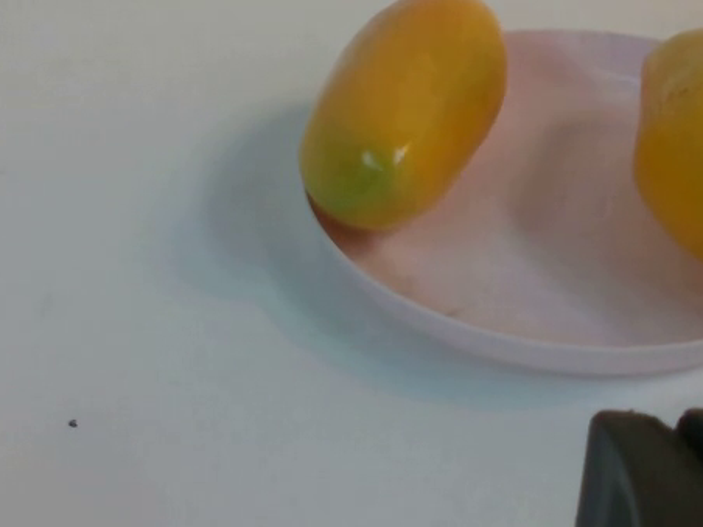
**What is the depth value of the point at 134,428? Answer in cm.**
I'd estimate 27.3 centimetres.

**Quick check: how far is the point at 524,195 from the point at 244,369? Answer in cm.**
Around 12.2 centimetres, point to point.

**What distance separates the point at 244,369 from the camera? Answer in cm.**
The depth is 28.7 centimetres.

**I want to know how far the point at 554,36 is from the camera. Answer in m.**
Depth: 0.390 metres.

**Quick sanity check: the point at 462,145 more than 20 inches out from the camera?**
no

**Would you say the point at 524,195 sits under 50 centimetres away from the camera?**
yes

